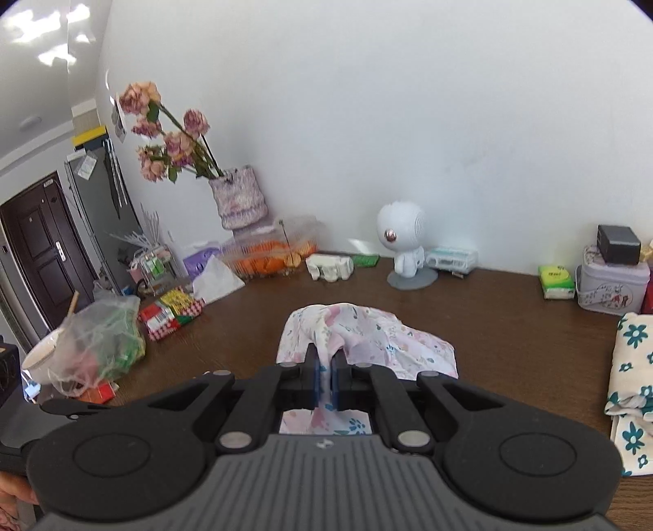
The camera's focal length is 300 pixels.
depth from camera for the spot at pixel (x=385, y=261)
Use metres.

0.58

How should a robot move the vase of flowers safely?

Grip the vase gently around its body and keep it upright so it doesn't tip over.

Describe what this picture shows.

A black gripper faces a crumpled patterned cloth on a dark brown tabletop, with a flower vase, a white rounded device on a stand, a plastic bag and other household items around it.

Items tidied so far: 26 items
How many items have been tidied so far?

26 items

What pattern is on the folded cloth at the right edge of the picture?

Teal flowers on cream

